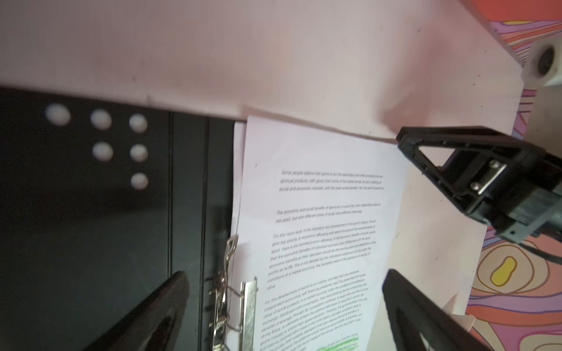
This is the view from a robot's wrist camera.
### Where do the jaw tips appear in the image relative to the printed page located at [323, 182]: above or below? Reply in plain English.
The jaw tips appear below the printed page located at [323, 182] in the image.

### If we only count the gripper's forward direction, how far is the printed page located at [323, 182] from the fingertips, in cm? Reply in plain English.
About 9.7 cm.

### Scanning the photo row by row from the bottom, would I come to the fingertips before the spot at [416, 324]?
No.

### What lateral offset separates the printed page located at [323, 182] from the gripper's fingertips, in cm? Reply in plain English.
Probably 3.9 cm right.

